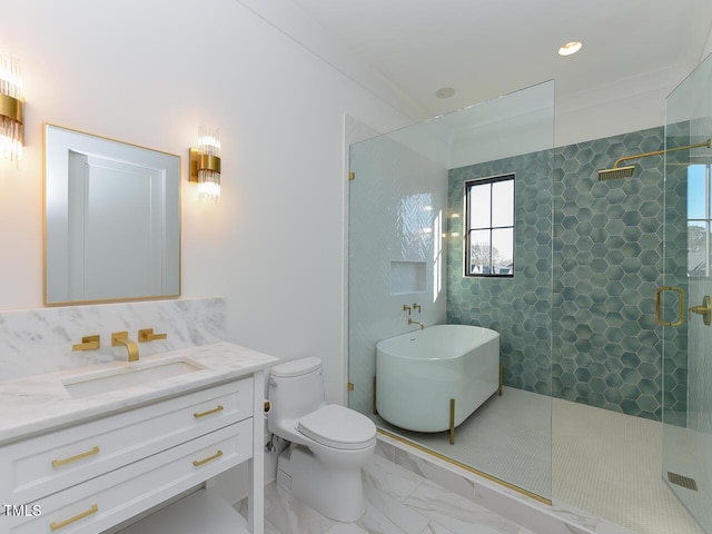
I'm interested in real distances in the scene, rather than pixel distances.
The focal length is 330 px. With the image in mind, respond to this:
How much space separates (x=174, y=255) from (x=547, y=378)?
2.23 m

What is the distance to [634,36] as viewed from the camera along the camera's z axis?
2.25 m

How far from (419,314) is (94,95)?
7.88 feet

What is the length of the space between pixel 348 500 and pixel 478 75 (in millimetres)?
3076

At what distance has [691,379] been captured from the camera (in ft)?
6.00

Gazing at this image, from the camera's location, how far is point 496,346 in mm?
2463

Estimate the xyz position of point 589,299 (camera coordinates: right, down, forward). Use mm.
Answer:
(2080, 293, 2975)

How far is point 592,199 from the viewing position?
2.94 meters

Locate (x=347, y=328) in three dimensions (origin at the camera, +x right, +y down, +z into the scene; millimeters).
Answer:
(-63, 464, 2502)

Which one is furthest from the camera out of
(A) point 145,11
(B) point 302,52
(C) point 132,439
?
(B) point 302,52

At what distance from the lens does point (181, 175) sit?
1586mm

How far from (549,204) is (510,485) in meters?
1.62

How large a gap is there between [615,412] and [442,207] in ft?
7.58

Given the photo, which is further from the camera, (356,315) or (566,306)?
(566,306)

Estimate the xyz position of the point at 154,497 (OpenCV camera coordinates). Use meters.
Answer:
(-0.64, 0.73, 1.05)

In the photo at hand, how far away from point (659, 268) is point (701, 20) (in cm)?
168

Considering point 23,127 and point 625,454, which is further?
point 625,454

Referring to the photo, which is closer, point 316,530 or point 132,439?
point 132,439

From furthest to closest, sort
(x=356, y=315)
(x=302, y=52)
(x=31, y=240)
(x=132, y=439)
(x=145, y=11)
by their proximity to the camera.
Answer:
(x=356, y=315) > (x=302, y=52) > (x=145, y=11) > (x=31, y=240) > (x=132, y=439)

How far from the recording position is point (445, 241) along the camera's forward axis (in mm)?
2607

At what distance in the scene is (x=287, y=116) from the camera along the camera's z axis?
205 centimetres

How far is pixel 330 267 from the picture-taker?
2.38 metres

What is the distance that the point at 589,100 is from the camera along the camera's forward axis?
9.73ft
